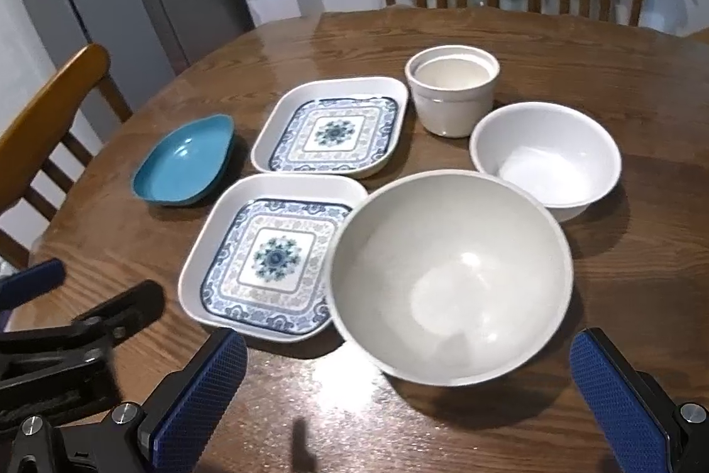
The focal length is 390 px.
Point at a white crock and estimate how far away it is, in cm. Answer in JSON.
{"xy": [452, 89], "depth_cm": 29.9}
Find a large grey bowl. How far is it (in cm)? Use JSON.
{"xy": [450, 278], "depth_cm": 25.8}
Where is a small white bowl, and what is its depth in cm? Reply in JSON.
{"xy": [545, 161], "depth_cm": 31.5}
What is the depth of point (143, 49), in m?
0.962
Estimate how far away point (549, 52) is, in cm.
43.9
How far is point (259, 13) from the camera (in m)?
1.261
